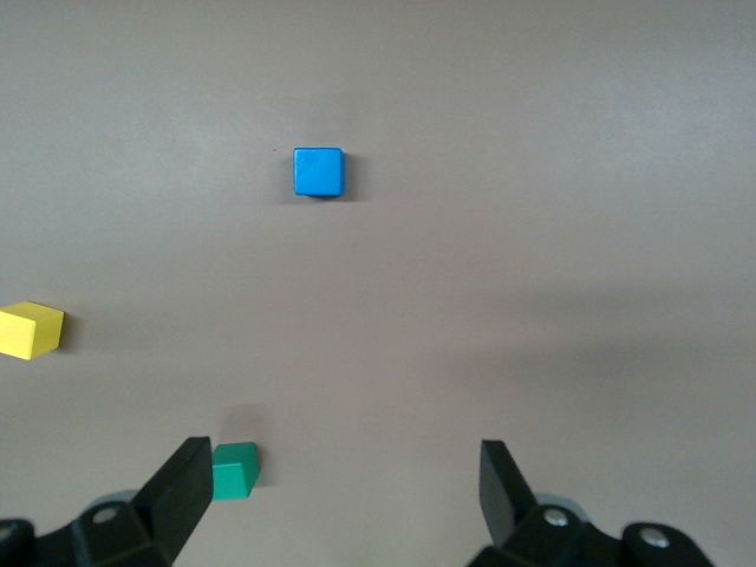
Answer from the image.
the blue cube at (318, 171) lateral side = left
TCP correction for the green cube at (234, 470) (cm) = 16 left, then 21 down
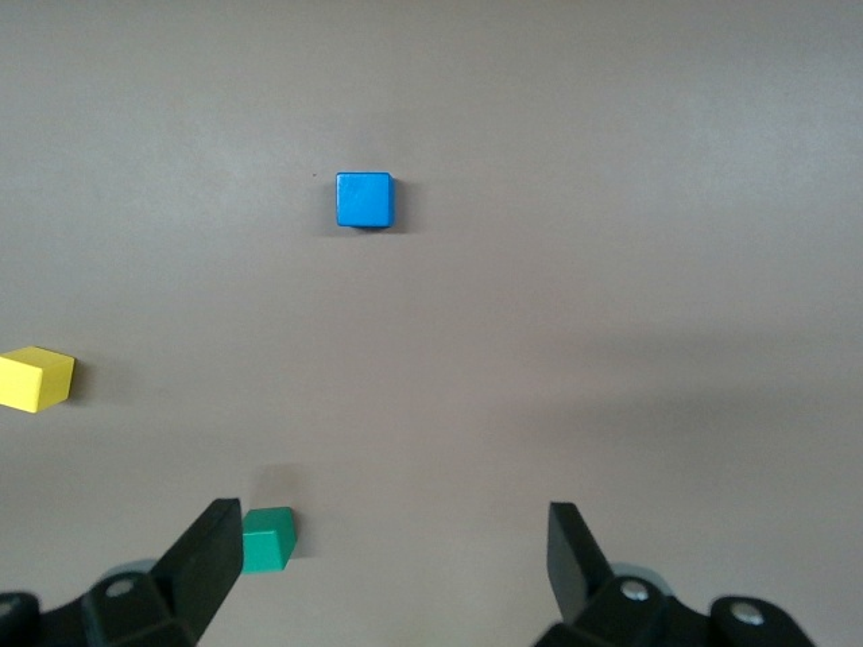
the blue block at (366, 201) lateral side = left
